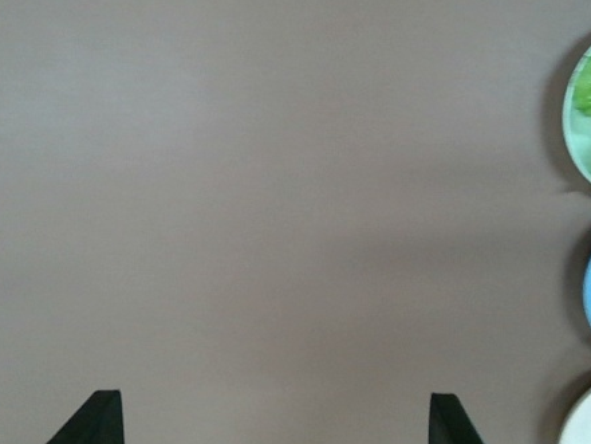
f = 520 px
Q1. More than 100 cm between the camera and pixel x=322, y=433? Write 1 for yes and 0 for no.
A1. 0

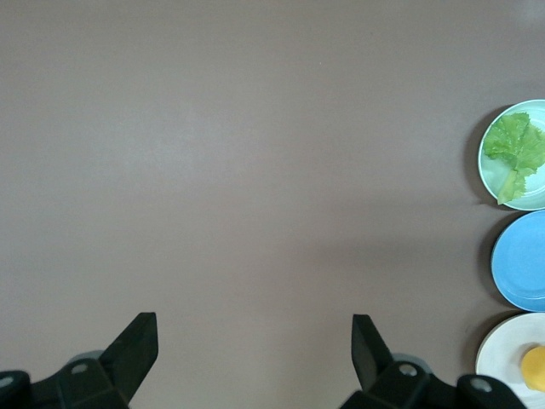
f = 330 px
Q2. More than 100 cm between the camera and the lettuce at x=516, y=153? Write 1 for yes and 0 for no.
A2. 0

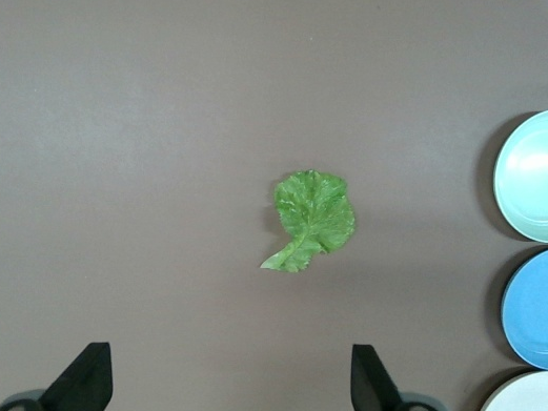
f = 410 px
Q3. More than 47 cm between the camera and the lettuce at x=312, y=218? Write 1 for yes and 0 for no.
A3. 1

